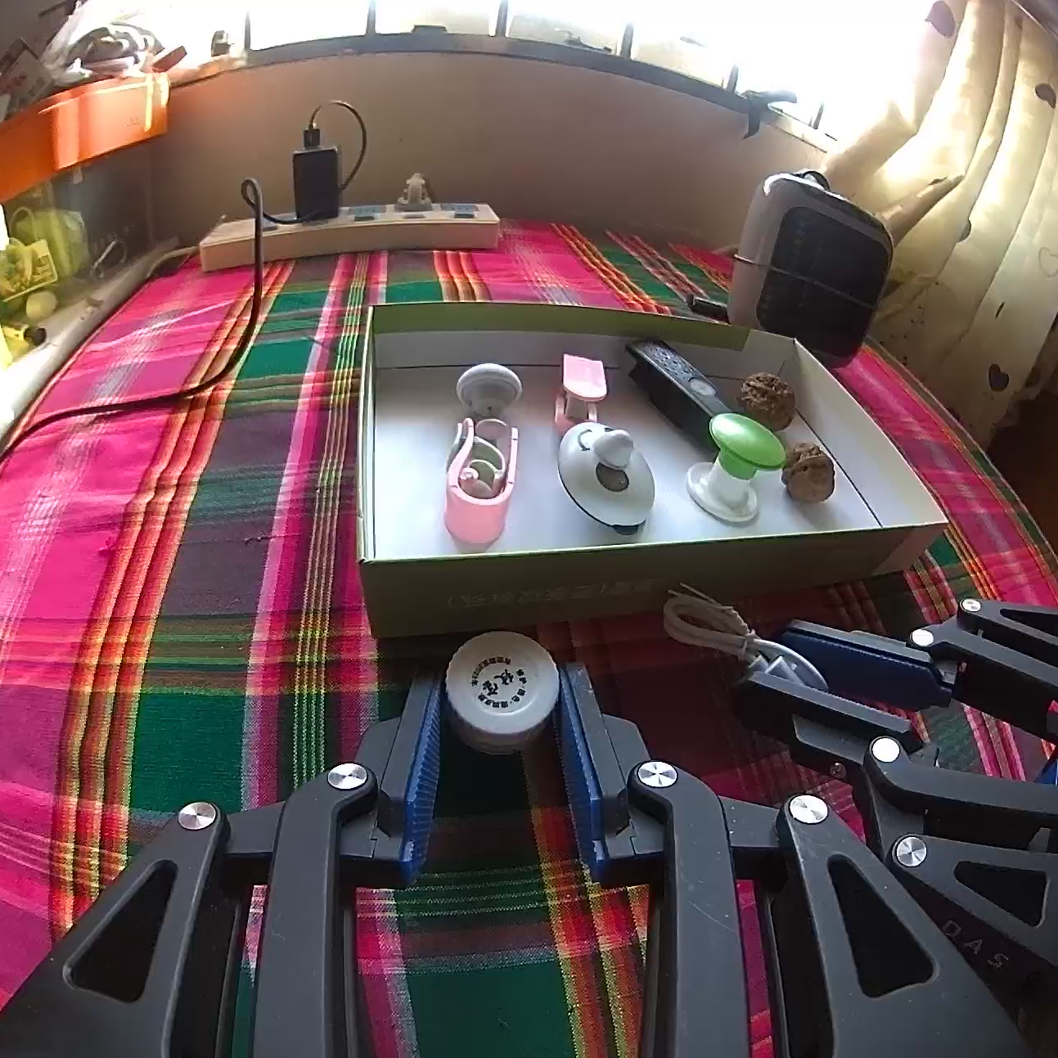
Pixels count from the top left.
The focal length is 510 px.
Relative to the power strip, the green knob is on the right in the image.
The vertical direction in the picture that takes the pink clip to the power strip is up.
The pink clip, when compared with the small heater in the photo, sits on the left.
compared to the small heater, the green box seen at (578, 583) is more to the left in this shot.
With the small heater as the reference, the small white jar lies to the left in the picture.
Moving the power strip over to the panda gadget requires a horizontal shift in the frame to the right.
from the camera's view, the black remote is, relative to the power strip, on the right.
